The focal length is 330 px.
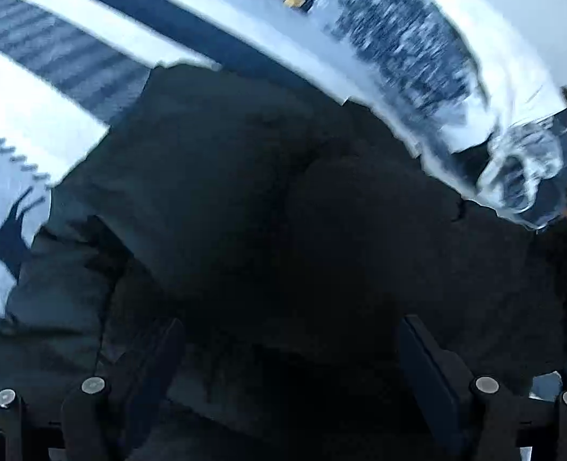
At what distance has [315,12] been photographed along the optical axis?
22.55 inches

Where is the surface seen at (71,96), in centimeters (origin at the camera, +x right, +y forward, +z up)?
(-19.1, 23.3, 12.0)

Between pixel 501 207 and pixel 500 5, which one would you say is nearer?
pixel 501 207

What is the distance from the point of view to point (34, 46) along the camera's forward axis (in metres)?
0.230

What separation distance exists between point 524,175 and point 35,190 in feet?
2.709

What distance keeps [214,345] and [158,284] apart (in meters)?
0.044

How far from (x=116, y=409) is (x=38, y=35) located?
387mm

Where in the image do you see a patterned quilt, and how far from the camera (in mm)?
(401, 24), 516 mm

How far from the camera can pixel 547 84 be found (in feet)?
2.065

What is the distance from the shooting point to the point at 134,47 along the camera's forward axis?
0.985 feet

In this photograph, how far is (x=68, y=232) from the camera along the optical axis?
16.3cm

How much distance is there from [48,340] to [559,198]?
992 mm

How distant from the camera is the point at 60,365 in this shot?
129mm

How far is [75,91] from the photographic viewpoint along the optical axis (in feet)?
0.780

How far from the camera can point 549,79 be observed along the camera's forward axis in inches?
24.95

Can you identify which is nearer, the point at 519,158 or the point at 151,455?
the point at 151,455

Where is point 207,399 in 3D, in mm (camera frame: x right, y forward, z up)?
(-40, 153, -88)

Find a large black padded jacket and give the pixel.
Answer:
[289,196]

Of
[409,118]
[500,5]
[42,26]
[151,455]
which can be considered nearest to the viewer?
[151,455]
